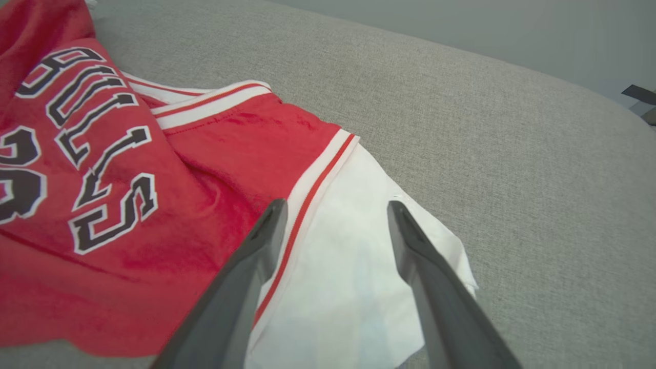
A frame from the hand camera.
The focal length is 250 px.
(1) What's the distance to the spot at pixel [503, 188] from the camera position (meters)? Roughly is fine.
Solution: about 0.19 m
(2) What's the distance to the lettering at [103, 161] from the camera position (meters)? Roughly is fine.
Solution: about 0.15 m
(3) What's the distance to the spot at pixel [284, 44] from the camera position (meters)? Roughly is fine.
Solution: about 0.25 m
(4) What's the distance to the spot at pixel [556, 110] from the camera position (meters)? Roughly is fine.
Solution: about 0.24 m
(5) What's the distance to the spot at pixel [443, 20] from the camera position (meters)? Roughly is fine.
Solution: about 0.41 m
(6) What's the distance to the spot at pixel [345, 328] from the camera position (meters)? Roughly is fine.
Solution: about 0.14 m
